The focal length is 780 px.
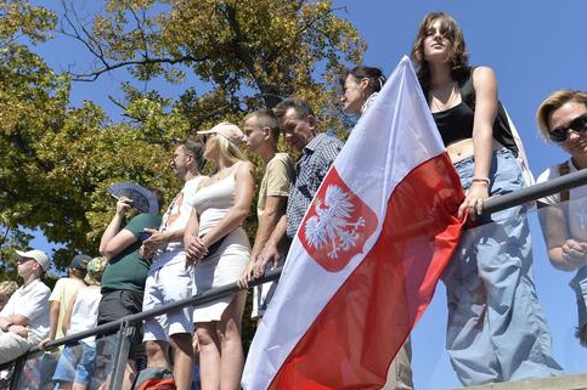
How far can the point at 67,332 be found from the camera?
7346mm

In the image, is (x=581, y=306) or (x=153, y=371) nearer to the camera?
(x=581, y=306)

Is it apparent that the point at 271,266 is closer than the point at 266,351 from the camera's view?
No

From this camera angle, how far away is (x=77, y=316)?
731cm

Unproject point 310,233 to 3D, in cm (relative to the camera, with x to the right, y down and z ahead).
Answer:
(9, 20, 396)

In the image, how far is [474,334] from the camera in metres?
3.64

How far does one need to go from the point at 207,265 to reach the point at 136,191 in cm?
225

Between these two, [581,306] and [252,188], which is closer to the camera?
[581,306]

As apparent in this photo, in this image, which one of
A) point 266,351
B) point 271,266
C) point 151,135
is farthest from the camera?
point 151,135

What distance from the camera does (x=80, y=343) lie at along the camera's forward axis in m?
6.27

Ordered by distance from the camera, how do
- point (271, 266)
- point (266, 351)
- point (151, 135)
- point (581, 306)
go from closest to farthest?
point (581, 306), point (266, 351), point (271, 266), point (151, 135)

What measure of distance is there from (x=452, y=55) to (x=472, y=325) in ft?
5.27

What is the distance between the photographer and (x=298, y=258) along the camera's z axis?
394 cm

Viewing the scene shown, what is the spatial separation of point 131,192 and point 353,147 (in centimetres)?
395

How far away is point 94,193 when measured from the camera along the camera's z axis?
570 inches

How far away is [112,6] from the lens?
57.4 ft

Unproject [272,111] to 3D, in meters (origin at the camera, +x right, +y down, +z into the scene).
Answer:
(-0.16, -0.66, 6.14)

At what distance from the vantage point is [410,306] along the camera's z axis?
3.81 meters

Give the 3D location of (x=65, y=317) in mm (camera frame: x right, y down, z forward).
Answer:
(-2179, 1171, 7419)

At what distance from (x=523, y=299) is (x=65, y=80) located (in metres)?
14.9

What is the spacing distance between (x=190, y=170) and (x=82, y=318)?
71.0 inches

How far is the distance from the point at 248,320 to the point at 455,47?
9478 millimetres

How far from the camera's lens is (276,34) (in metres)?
16.5
